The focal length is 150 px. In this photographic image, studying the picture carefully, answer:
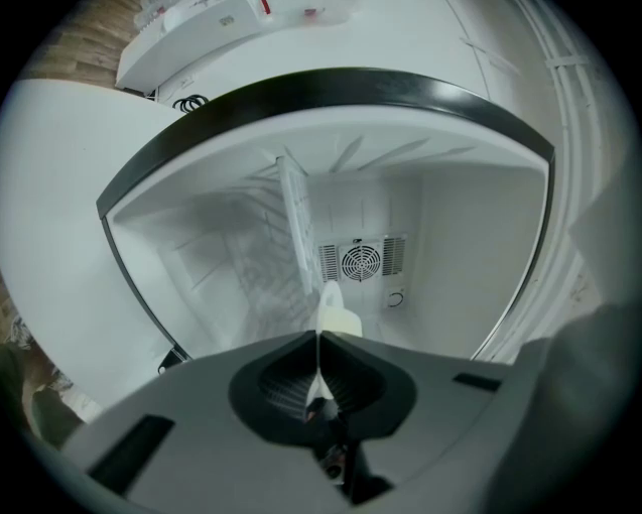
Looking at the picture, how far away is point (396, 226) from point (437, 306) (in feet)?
0.58

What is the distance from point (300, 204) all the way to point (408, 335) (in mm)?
371

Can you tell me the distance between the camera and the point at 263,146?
0.205 ft

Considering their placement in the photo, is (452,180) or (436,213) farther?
(436,213)

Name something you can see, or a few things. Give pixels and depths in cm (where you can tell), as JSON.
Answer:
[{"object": "plate", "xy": [337, 317]}, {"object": "wire shelf", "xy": [292, 226]}, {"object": "fan grille", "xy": [361, 262], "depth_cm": 30.0}]

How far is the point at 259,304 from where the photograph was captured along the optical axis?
34.5 cm

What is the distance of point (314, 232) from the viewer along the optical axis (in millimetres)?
284

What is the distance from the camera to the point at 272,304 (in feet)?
1.19

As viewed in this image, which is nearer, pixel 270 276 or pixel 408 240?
pixel 408 240

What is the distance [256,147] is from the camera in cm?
6.1

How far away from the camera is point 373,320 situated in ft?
1.21

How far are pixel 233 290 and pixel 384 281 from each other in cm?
31.9

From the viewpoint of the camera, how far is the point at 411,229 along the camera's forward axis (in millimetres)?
278

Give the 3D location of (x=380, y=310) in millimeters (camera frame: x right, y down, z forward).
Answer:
(155, 141, 371)

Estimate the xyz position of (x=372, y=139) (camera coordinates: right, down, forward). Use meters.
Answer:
(0.028, -0.065, 0.069)

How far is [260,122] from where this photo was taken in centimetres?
4.9

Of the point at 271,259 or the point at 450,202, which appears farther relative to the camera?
the point at 271,259

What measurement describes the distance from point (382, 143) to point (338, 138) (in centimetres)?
3.1
